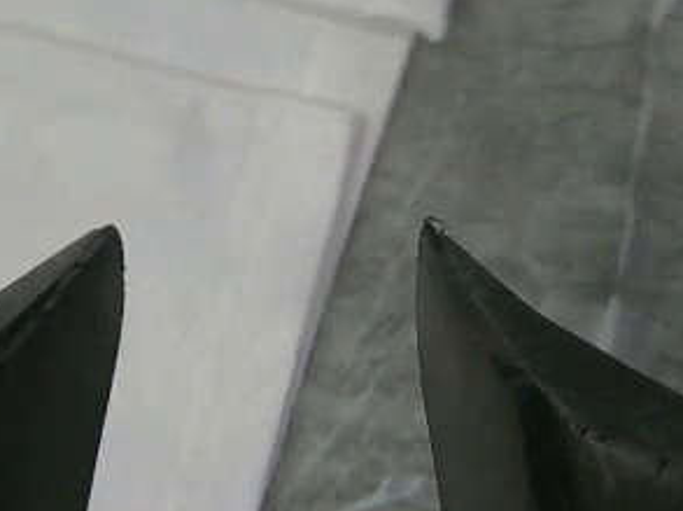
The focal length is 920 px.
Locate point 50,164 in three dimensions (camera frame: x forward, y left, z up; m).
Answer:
(0.246, 0.080, 0.025)

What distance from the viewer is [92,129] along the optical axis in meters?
0.244

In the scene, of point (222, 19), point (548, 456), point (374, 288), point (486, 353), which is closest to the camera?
point (548, 456)

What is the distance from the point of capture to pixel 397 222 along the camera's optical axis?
0.261 m

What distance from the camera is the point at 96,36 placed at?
0.238m

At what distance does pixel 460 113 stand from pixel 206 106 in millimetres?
71

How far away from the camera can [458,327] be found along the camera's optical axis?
0.357 feet

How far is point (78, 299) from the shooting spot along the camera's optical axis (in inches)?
4.66

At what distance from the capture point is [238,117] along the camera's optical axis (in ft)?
0.813

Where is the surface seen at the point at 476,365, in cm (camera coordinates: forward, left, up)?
(9.8, -1.4, -1.1)

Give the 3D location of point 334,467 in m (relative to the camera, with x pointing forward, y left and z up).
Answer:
(0.278, 0.002, -0.061)

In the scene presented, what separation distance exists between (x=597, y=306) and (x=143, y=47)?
0.491 ft

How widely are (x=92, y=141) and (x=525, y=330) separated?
0.172m

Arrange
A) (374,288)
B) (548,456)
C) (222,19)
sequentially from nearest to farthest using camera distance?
(548,456) → (222,19) → (374,288)

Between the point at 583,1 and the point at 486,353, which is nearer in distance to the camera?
the point at 486,353

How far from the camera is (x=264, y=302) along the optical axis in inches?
10.27

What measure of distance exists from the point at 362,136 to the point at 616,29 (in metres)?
0.077

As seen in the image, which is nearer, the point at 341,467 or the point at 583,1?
the point at 583,1

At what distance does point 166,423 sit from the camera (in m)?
0.266

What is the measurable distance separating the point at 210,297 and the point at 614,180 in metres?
0.119

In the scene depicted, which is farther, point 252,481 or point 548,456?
point 252,481

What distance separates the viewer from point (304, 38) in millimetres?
244

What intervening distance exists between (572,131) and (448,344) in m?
0.161
